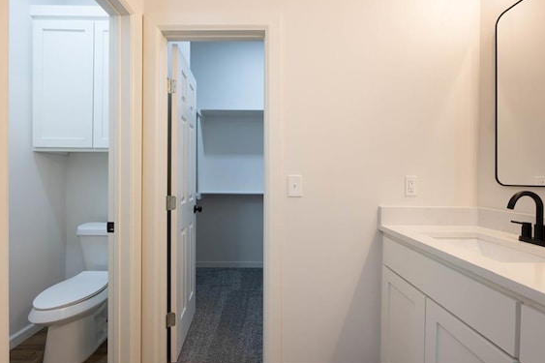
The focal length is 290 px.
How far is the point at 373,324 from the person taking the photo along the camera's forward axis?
1620mm

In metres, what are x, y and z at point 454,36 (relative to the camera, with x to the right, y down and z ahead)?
(1.00, -0.80, 1.60)

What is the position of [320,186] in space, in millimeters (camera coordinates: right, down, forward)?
(268, 27, 1608)

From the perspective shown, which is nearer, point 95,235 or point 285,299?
point 285,299

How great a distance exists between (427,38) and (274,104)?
0.92 m

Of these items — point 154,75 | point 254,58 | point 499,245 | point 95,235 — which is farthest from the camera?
point 254,58

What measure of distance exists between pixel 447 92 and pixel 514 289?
1205mm

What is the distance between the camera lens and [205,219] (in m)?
3.56

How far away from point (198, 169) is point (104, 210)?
1295 mm

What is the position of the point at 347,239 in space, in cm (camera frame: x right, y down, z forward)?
(41, 32, 162)

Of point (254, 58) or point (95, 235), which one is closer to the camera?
point (95, 235)

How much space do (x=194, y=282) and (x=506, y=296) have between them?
6.62ft

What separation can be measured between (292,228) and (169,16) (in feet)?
4.37

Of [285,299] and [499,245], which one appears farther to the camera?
[285,299]

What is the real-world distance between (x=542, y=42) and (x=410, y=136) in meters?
0.63

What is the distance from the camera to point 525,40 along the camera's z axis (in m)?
1.34

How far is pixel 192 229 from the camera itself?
221 centimetres

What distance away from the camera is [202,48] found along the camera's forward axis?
3.40m

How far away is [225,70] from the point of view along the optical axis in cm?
341

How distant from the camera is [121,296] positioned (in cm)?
146

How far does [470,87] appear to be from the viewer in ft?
5.28

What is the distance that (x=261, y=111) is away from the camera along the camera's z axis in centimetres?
334

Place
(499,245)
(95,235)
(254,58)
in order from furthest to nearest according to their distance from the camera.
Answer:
(254,58) → (95,235) → (499,245)
